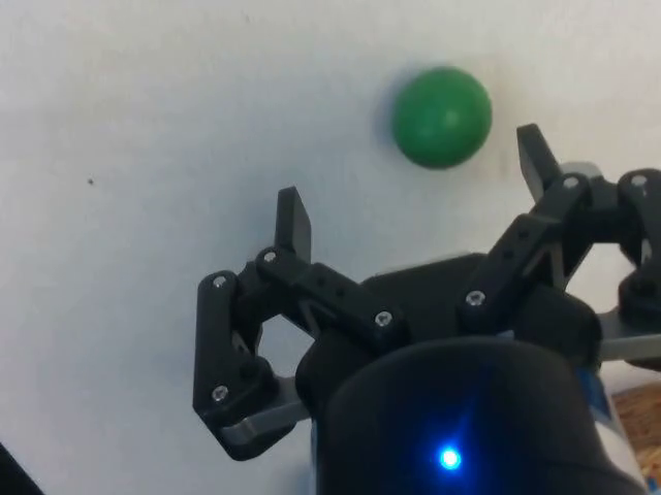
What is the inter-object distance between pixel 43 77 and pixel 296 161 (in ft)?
0.41

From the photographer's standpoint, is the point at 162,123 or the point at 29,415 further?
the point at 29,415

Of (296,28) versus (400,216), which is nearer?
(296,28)

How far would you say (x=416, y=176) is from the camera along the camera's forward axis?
1.064ft

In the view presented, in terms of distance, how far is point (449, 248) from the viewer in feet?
1.15

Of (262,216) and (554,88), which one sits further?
(262,216)

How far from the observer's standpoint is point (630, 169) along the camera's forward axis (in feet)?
1.03

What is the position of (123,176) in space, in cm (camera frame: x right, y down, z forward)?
(-11.0, -4.3, 33.3)

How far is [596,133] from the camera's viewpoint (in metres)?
0.30

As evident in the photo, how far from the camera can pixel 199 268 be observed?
1.206 feet

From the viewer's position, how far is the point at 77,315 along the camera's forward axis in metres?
0.40

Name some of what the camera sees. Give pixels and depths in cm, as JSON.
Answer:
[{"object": "ball", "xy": [441, 116], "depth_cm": 26.1}]

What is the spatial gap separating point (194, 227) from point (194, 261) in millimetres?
24

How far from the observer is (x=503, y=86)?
29.3cm

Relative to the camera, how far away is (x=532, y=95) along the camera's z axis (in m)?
0.29

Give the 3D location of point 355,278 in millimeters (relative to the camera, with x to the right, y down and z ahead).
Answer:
(13, 12, 366)

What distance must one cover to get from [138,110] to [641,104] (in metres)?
0.24

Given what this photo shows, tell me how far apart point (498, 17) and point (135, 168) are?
0.19 metres
